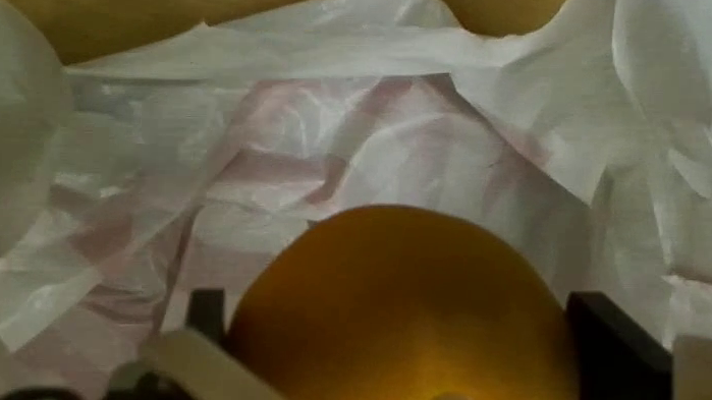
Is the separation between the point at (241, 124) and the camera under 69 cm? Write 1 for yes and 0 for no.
1
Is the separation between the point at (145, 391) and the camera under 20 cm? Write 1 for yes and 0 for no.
1
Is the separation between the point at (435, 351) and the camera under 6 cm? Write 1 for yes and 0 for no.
0
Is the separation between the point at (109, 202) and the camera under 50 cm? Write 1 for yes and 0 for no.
1
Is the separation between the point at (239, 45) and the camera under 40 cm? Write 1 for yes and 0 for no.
1
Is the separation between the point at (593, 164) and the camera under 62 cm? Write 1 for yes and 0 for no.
1
